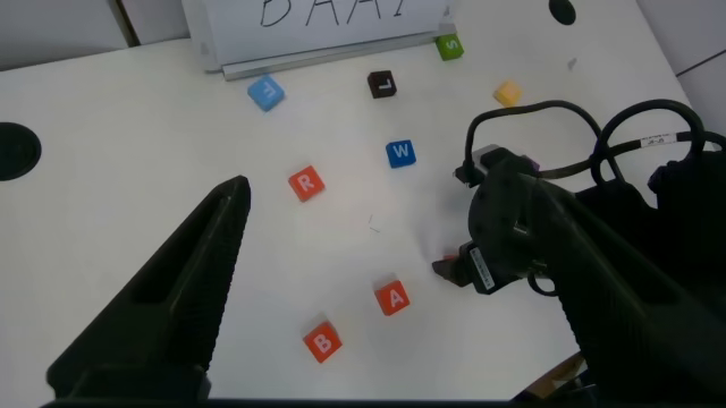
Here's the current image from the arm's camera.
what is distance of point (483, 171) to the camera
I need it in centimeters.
Looks like 33.6 cm.
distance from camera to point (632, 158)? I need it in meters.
That's 0.600 m.
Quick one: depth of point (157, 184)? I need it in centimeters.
Roughly 37.8 cm.
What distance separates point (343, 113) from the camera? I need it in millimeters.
I'd say 458 mm.
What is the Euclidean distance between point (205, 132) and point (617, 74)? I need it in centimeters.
Roughly 68.2 cm.
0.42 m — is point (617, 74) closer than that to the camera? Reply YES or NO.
NO
